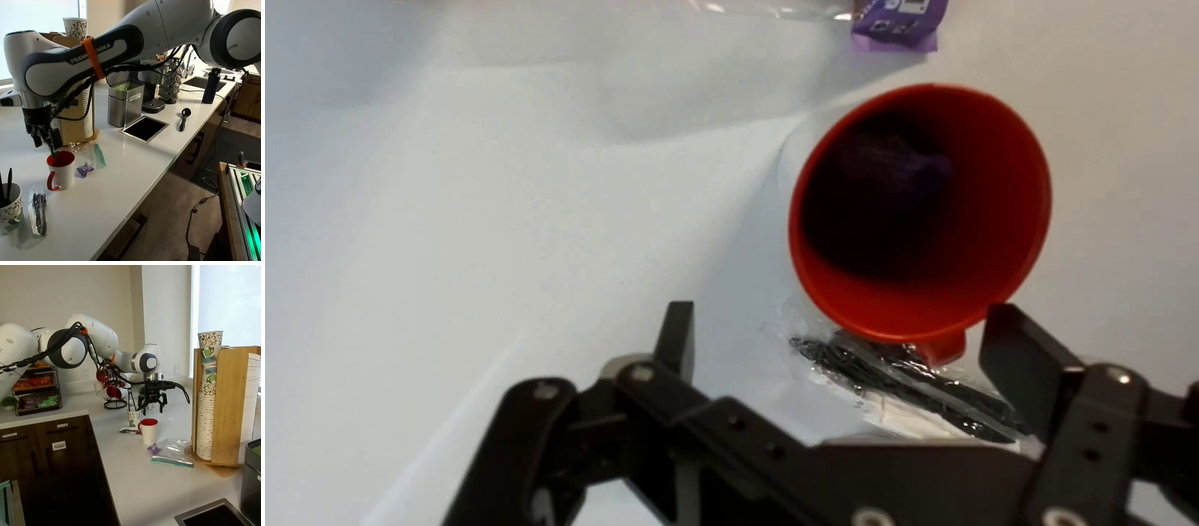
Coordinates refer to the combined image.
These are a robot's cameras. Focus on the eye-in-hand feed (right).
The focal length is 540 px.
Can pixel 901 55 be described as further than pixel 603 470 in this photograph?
Yes

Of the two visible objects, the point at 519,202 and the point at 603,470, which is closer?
the point at 603,470

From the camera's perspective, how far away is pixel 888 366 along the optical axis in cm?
30.1

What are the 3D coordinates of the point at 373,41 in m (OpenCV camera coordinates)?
(-0.171, -0.106, 0.253)

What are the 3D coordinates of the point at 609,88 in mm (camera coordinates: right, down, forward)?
(-61, -86, 261)

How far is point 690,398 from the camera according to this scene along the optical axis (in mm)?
105

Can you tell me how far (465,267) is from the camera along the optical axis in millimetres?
282

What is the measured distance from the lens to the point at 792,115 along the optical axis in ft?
0.87

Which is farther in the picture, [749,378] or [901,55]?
[749,378]

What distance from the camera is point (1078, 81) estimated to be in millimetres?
267

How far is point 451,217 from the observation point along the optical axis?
275mm

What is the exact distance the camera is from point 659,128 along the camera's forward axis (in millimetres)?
267

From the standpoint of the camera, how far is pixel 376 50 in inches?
10.03

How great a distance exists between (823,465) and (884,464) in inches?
0.63

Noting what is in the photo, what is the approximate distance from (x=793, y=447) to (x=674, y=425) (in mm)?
22

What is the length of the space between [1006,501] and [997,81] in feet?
0.79

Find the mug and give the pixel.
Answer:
[943,286]

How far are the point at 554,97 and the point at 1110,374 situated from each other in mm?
247
